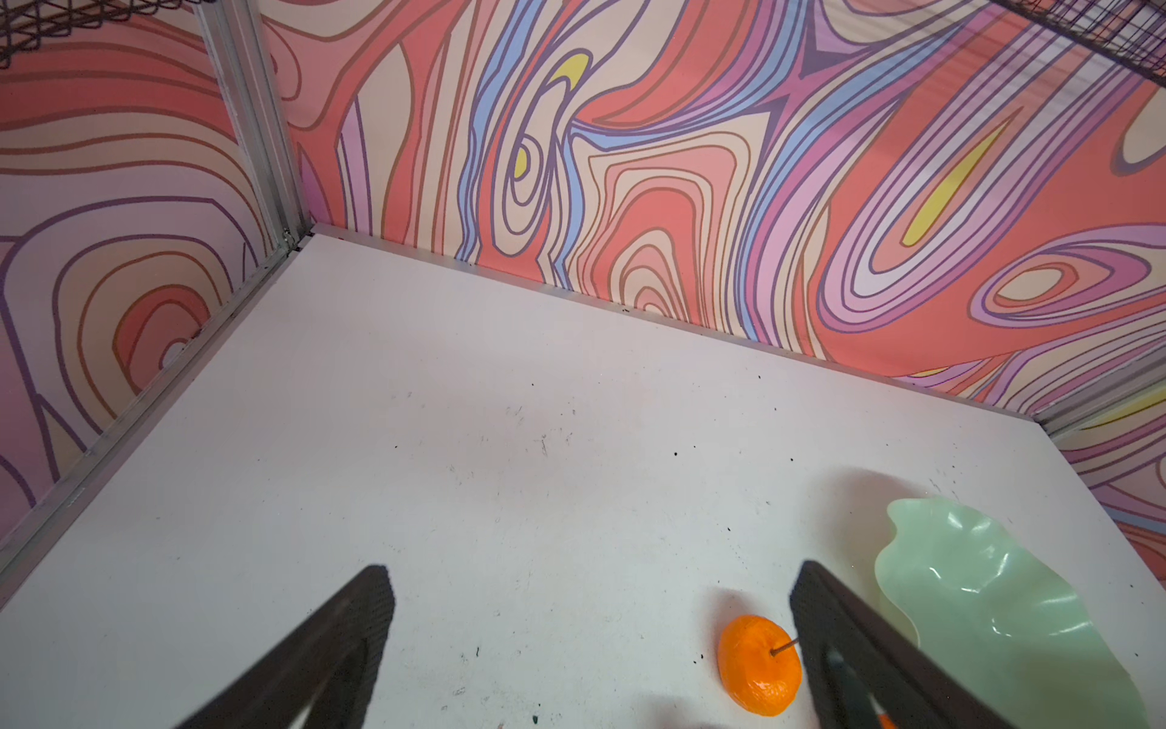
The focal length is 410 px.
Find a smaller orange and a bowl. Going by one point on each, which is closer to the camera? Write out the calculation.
Smaller orange: pixel (759, 677), depth ≈ 29.2 cm
Bowl: pixel (1002, 624), depth ≈ 39.7 cm
Comparison: 29.2 < 39.7
Closer to the camera: smaller orange
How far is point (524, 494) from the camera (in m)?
0.37
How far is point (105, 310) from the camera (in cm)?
33.1
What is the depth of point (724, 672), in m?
0.31
